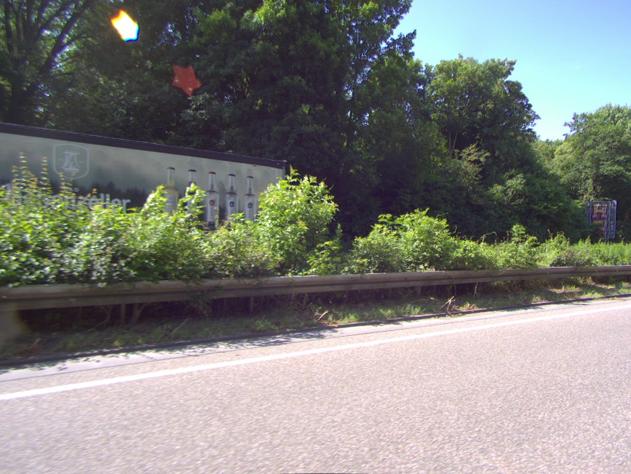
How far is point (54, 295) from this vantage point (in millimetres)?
5195

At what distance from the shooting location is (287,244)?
7436 millimetres

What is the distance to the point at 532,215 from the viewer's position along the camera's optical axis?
37.5 m

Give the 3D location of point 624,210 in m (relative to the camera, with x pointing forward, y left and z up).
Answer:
(53.03, -42.97, 3.54)

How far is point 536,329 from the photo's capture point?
6564 millimetres

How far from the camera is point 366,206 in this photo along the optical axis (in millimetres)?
28482

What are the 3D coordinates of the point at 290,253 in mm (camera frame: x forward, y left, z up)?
(7642, 487, -306)

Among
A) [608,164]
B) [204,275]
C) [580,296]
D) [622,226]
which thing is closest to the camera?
[204,275]

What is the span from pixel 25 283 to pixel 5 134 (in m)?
8.15

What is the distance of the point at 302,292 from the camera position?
7583 mm

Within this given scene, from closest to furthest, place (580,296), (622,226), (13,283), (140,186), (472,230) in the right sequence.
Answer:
(13,283)
(580,296)
(140,186)
(472,230)
(622,226)

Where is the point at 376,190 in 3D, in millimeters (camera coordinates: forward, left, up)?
(33139, -5211, 3807)

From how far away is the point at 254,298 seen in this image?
7286mm

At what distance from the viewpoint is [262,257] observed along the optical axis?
6612 millimetres

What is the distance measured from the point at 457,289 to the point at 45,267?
8718 mm

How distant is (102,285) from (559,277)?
12.2 meters

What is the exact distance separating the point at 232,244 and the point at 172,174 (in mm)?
7405

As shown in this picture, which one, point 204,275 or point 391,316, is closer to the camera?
point 204,275

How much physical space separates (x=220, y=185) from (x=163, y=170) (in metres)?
1.88

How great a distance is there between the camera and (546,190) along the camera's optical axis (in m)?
37.7

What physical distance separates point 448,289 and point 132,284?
7.16 meters

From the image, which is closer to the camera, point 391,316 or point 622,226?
point 391,316

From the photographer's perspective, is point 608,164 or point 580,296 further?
point 608,164
